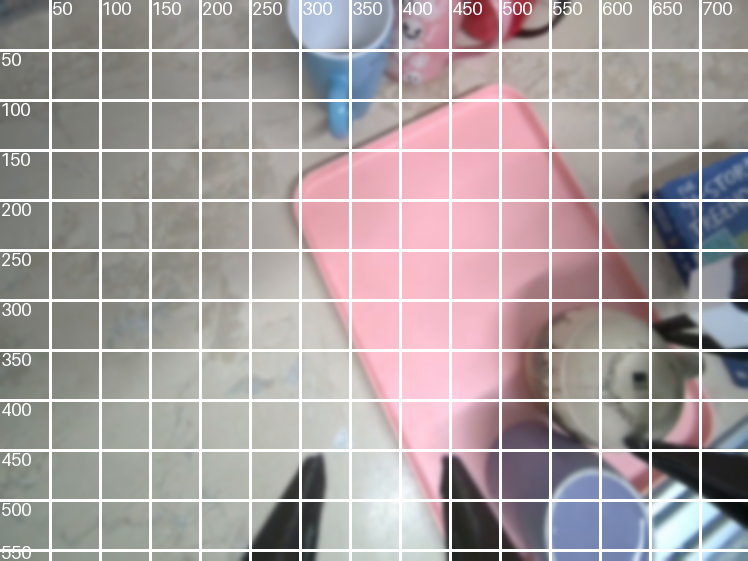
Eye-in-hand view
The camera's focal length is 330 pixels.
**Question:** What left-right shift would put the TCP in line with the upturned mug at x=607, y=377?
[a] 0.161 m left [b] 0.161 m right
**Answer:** [b] 0.161 m right

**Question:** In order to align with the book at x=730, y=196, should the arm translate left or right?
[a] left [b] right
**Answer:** [b] right

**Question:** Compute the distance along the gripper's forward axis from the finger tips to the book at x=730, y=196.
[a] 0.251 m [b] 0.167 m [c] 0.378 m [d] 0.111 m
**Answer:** [a] 0.251 m

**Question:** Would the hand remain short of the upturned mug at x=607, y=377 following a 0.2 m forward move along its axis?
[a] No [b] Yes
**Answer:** [a] No

